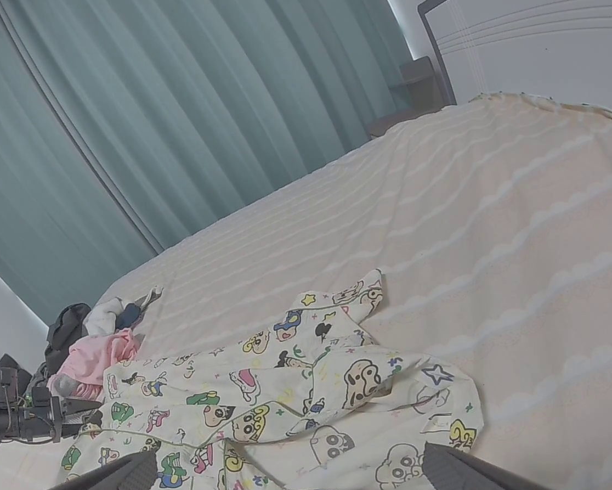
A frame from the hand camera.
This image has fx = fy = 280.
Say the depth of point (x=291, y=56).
It's 128.1 centimeters away.
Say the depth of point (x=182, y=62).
It's 125.3 centimeters away.
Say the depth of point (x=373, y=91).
It's 142.5 centimeters away.
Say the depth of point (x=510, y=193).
It's 31.9 centimeters away.
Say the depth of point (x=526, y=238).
It's 26.7 centimeters away.
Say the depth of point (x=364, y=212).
It's 59.9 centimeters away.
